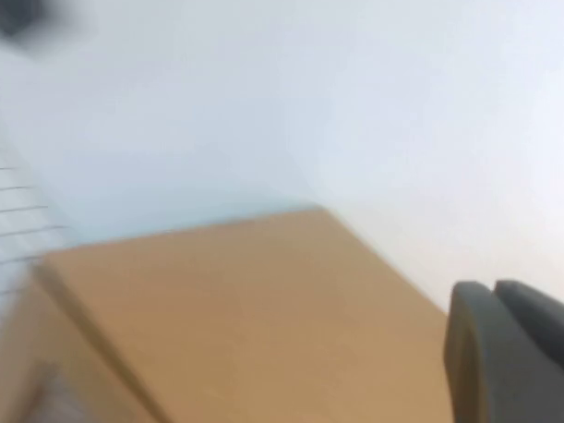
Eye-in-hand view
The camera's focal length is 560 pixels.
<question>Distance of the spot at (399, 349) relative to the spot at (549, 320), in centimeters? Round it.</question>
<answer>39 cm.</answer>
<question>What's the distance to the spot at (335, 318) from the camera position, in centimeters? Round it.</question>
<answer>45 cm.</answer>
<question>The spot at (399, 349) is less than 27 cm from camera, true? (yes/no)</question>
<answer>No.</answer>
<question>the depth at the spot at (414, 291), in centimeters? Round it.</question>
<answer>57 cm.</answer>
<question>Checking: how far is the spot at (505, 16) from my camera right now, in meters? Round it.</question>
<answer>0.51 m.</answer>
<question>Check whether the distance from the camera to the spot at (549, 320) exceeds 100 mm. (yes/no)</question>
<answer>No.</answer>
